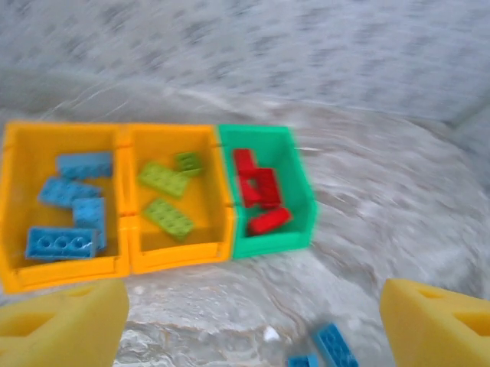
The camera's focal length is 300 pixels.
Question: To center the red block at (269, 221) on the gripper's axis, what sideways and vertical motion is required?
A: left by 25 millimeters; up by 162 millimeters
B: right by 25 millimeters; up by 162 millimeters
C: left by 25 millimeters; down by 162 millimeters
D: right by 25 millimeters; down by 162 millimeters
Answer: D

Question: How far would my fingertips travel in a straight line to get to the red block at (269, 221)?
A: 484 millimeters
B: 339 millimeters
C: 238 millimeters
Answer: B

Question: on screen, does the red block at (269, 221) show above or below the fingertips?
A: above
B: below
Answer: A

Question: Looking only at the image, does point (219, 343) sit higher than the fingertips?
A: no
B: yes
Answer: A

